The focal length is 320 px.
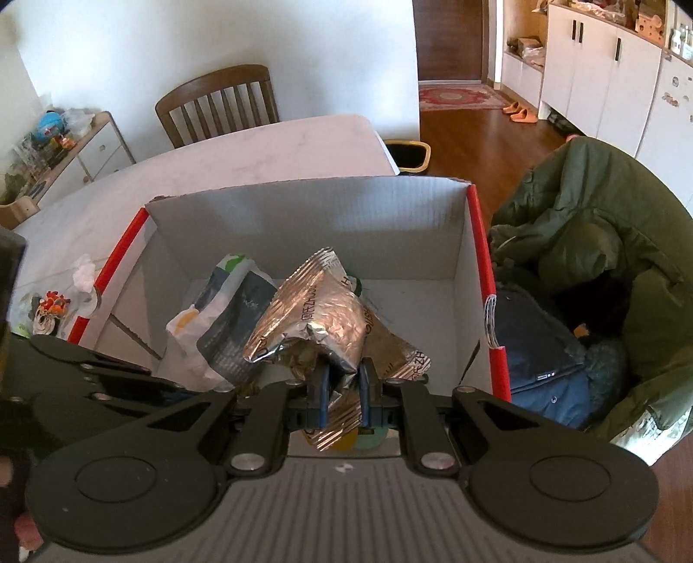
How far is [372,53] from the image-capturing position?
3.197 ft

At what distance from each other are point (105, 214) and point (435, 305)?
1.912 ft

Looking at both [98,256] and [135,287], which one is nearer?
[135,287]

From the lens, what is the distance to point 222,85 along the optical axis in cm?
91.8

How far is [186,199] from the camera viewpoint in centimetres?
24.2

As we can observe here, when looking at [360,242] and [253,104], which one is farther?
[253,104]

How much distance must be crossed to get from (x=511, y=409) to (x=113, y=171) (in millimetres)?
1489

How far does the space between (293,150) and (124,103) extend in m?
1.134

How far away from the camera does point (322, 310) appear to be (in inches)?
5.87

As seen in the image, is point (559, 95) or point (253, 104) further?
point (559, 95)

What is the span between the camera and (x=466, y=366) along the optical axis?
198 millimetres

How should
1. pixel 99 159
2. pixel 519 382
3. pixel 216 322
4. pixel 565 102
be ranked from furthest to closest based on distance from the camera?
pixel 565 102 > pixel 99 159 > pixel 519 382 > pixel 216 322

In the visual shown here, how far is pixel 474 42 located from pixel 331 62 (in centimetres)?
202.3

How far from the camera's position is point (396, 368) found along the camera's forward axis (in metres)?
0.161

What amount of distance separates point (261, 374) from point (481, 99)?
2708 mm

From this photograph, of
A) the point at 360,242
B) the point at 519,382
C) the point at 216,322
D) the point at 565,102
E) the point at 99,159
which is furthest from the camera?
the point at 565,102

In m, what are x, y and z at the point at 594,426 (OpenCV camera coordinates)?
(0.363, 0.198, 0.332)

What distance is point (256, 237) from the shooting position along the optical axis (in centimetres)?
26.8

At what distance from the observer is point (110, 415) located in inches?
3.87

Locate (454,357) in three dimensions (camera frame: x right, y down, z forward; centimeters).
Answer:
(8.7, 5.3, 24.0)

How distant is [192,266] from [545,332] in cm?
47.5

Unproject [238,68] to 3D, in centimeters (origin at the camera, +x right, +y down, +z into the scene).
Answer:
(-35.7, -75.4, 87.6)

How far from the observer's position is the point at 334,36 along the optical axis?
90.9 centimetres
